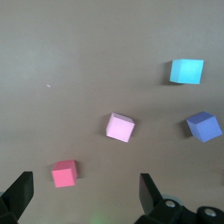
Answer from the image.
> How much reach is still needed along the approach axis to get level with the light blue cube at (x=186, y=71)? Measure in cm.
32.2 cm
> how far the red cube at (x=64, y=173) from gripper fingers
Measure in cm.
42.0 cm
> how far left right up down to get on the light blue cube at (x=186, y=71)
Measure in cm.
24.1 cm right and 14.7 cm up
